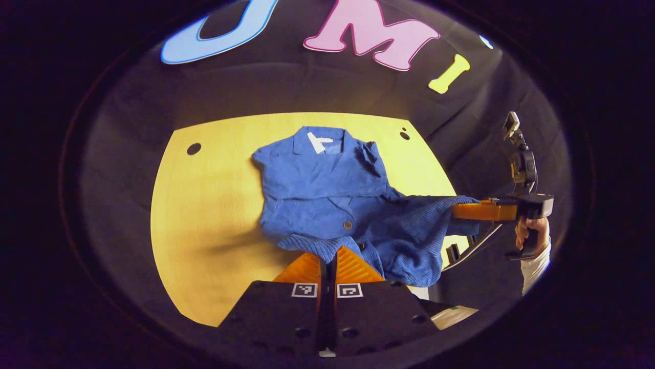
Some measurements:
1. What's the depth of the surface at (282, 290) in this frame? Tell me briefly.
The range from the camera to the surface at (282, 290) is 6.8 centimetres.
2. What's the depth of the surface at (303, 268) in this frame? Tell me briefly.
The range from the camera to the surface at (303, 268) is 10.1 centimetres.
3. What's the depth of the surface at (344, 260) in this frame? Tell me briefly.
The range from the camera to the surface at (344, 260) is 10.9 centimetres.
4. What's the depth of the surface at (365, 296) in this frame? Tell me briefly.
The range from the camera to the surface at (365, 296) is 6.2 centimetres.
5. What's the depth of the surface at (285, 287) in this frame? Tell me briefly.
The range from the camera to the surface at (285, 287) is 7.0 centimetres.
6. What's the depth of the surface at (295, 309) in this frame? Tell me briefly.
The range from the camera to the surface at (295, 309) is 5.3 centimetres.
